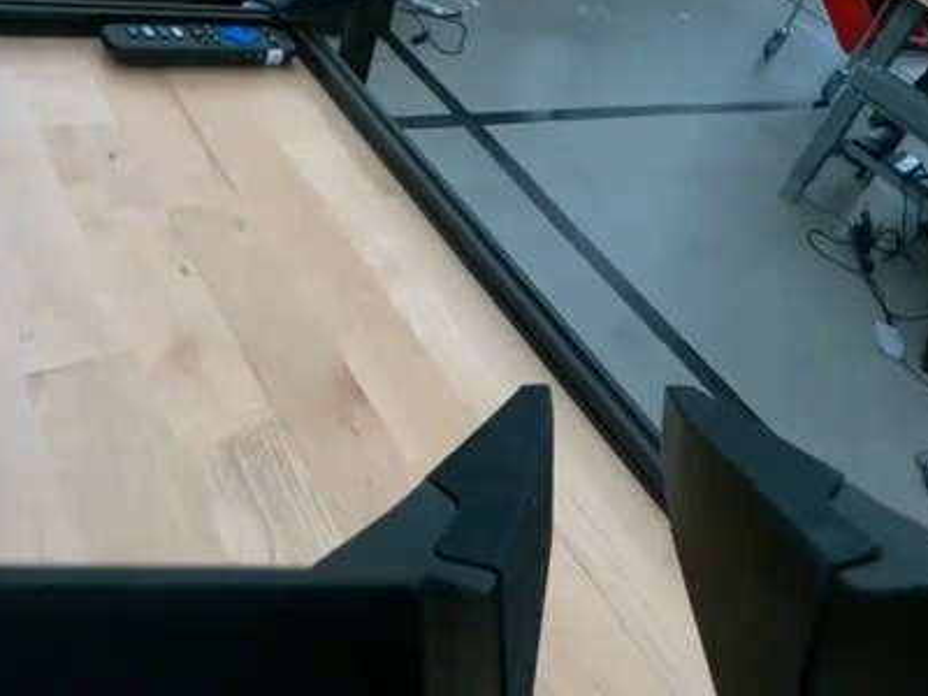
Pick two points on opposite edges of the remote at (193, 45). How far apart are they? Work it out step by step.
Actual span: about 13.5 cm
Edges: (105, 45), (293, 45)
Apparent span = 293 - 105 = 188 px
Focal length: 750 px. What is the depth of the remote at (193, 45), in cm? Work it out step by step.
Distance = focal length * actual span / apparent span = 750 * 13.5 / 188 = 53.9 cm
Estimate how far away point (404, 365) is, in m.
0.419
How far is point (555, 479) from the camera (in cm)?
39.5
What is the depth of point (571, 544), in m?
0.368
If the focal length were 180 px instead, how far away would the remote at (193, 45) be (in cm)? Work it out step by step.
Distance = focal length * actual span / apparent span = 180 * 13.5 / 188 = 12.9 cm
